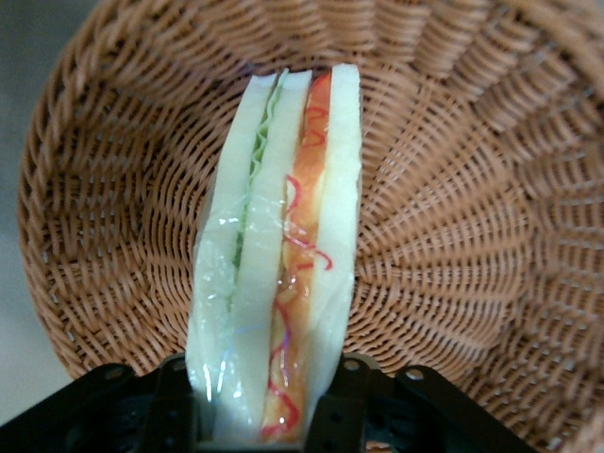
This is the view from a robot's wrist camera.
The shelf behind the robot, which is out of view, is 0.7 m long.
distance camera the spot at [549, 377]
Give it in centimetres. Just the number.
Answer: 17.7
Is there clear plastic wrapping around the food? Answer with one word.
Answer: Yes
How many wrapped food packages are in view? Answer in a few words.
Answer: Just one
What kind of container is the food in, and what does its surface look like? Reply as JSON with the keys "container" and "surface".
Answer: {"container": "basket", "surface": "brown woven wicker"}
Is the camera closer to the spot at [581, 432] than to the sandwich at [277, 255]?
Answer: no
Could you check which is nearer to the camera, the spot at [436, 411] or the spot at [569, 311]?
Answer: spot at [436, 411]
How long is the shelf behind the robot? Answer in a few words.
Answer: 0.7 m
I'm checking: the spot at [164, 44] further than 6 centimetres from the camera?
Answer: yes
